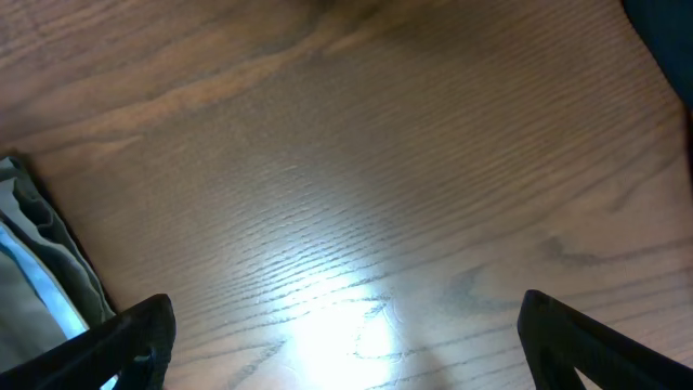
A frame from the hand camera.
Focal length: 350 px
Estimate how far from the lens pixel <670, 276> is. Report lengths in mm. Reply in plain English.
Pixel <670, 276> has a depth from the camera of 262 mm.
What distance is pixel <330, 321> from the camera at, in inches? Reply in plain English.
From where the picture was taken, pixel <330, 321> is about 10.6 in away.
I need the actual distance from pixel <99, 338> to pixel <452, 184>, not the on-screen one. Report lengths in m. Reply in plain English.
The 3D distance between pixel <99, 338> and pixel <452, 184> comes to 0.221 m.
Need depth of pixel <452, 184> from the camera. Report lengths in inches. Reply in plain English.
Pixel <452, 184> sits 9.8 in from the camera.
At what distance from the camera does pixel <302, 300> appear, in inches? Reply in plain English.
The depth of pixel <302, 300> is 10.5 in.
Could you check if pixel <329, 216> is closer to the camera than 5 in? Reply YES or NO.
NO.
